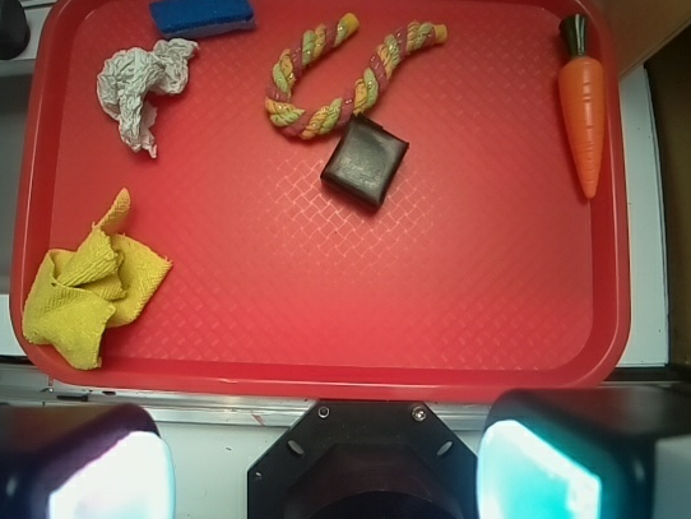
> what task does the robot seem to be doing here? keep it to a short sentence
It looks like it's getting ready to pick up one of the loose items on the tray.
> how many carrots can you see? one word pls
One
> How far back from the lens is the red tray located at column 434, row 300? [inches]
11.2 in
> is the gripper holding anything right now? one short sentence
No, nothing is held between the fingers.
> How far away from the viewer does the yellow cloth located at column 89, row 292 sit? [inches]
9.7 in
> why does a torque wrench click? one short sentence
It clicks to tell you the set torque has been reached.
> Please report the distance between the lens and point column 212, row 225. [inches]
11.2 in
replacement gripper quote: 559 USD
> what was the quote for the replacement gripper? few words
559 USD
